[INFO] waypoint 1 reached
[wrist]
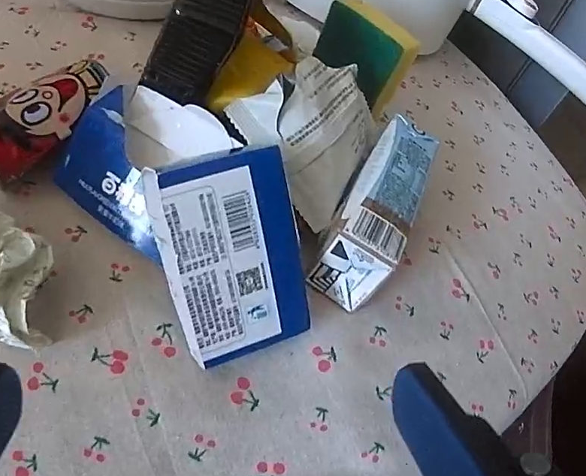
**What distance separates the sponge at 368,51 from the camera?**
Approximately 27.9cm

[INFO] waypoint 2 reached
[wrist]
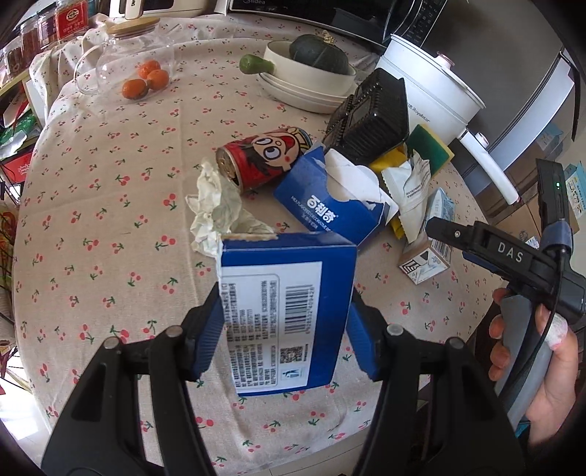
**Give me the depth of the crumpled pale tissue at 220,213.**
Approximately 13.0cm

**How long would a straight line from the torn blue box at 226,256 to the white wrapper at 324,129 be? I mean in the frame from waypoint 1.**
Approximately 8.7cm

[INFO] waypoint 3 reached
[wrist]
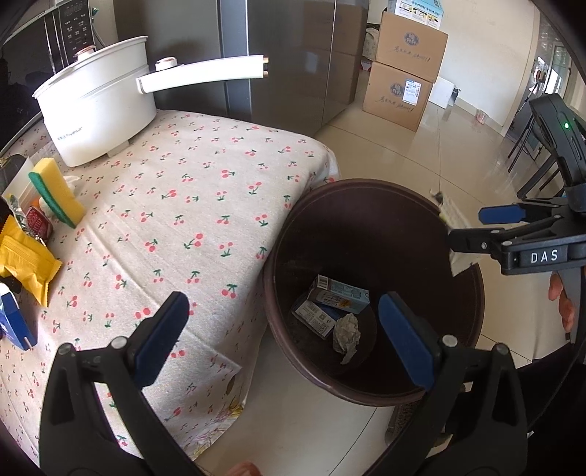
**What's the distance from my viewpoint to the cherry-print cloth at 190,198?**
Approximately 20.9cm

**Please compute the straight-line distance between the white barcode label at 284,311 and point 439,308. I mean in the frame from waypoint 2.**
Approximately 21.3cm

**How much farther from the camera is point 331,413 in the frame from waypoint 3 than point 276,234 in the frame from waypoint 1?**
12.4cm

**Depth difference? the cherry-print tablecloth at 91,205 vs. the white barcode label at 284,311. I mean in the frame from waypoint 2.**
Approximately 7.5cm

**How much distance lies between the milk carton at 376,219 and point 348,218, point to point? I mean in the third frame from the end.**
Approximately 1.5cm

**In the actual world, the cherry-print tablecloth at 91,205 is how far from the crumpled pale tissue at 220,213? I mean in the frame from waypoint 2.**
Approximately 15.6cm

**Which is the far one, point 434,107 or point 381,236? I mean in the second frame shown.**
Point 434,107

